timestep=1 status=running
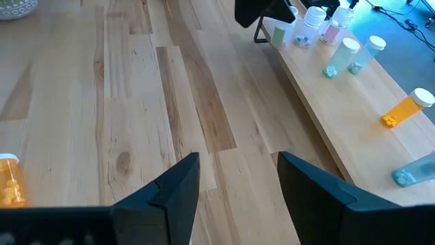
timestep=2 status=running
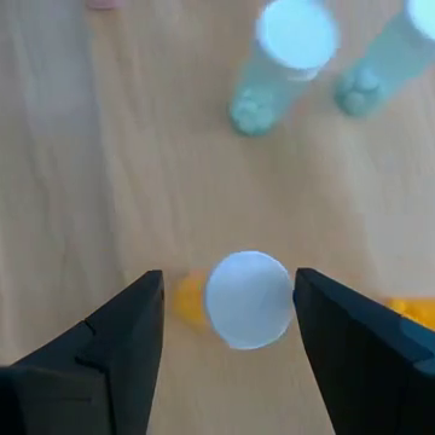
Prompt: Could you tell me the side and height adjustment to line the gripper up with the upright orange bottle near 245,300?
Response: Go 0.2 cm to the right and 0.2 cm down.

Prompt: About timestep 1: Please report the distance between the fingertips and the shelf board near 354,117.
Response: 29.2 cm from the fingertips.

